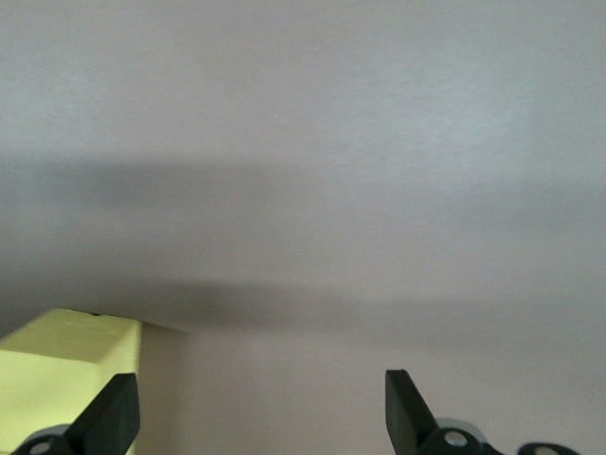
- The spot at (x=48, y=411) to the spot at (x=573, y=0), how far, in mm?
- 381 millimeters
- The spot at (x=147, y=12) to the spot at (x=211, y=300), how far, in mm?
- 184 millimeters
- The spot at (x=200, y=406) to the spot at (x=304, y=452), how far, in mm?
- 82 millimeters
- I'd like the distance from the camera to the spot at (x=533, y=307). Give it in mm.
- 289 millimeters
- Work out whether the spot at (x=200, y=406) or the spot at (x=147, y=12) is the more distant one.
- The spot at (x=200, y=406)
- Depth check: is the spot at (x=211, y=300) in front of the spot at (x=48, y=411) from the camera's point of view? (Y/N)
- N
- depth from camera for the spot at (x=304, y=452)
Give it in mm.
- 301 millimeters
